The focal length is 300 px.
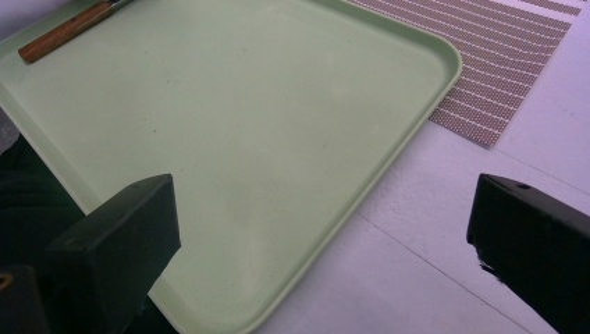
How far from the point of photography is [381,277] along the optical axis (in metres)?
0.168

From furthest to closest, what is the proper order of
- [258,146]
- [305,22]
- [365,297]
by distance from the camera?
[305,22] → [258,146] → [365,297]

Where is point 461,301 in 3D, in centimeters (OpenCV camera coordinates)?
(8.8, 7.1, 15.8)

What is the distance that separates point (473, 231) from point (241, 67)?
0.223 metres

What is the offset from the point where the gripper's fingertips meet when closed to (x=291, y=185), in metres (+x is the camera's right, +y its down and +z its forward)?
(-0.011, 0.006, 0.086)

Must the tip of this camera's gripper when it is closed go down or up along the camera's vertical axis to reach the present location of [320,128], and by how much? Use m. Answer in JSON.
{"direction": "up", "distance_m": 0.034}

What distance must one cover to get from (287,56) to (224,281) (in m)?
0.187

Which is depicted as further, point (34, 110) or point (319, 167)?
point (34, 110)

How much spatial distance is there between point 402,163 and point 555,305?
139 mm

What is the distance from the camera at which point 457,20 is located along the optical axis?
0.263 metres

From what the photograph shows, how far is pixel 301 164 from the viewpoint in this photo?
20.6cm

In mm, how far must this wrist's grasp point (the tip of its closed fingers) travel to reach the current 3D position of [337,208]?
79

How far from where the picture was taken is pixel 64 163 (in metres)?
0.229

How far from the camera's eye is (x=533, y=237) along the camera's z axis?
0.070 meters

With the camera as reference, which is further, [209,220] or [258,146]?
[258,146]

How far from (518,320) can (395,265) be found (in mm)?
63

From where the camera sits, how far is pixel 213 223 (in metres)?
0.192

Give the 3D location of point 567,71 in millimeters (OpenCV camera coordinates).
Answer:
(202, -70, 223)

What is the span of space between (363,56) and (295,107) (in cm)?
7.5

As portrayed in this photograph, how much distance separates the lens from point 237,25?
291 mm

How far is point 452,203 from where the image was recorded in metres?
0.184

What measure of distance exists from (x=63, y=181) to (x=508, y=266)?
25.5 centimetres

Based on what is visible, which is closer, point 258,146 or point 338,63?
point 258,146

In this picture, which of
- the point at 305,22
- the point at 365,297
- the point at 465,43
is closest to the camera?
the point at 365,297

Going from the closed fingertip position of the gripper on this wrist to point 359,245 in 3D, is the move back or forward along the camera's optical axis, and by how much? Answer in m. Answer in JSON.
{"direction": "forward", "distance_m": 0.065}

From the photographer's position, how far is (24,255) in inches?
7.12

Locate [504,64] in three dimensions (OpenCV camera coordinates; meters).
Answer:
(0.163, -0.079, 0.233)
